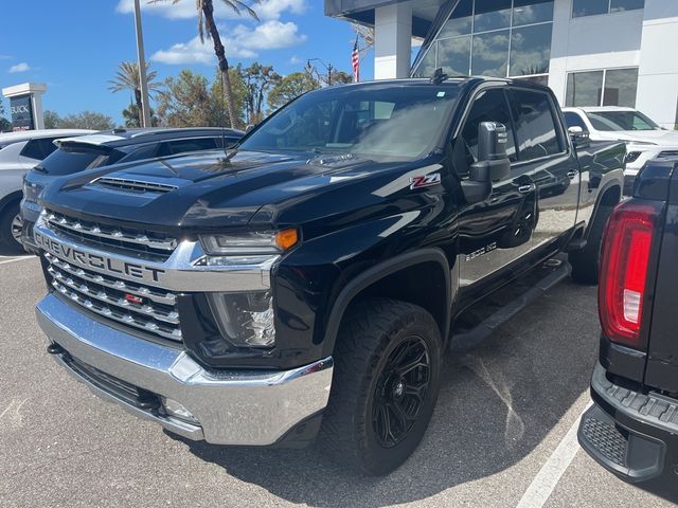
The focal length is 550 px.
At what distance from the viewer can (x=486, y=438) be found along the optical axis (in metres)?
3.01

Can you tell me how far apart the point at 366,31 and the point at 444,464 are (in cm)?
3184

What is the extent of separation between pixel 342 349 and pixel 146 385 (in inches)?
32.6

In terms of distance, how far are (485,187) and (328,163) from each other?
87cm

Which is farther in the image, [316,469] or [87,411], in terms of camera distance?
[87,411]

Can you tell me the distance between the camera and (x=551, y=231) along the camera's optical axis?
4270 mm

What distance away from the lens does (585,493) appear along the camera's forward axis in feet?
8.43

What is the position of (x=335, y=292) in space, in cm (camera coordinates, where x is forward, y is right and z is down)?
(221, -1, 16)

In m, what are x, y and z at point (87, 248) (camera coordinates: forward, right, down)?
(2.52, -1.15, -0.03)

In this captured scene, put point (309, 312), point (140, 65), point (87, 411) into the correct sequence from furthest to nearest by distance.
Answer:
point (140, 65) > point (87, 411) > point (309, 312)

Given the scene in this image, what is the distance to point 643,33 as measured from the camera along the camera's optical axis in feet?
53.5

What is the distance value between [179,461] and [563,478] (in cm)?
192

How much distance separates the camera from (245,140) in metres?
4.15

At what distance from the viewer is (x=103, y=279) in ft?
8.18

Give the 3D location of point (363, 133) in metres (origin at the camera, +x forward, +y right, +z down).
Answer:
(3.46, 0.16, -0.76)

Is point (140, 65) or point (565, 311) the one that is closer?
point (565, 311)

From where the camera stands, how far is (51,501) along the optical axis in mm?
2557

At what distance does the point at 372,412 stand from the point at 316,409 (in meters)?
0.39

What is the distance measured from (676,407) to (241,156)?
2.58 meters

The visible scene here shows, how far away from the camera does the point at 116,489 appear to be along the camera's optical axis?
263cm

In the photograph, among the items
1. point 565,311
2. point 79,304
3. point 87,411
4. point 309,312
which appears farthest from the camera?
point 565,311

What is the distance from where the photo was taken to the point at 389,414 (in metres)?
2.68

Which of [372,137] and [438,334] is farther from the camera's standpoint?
[372,137]
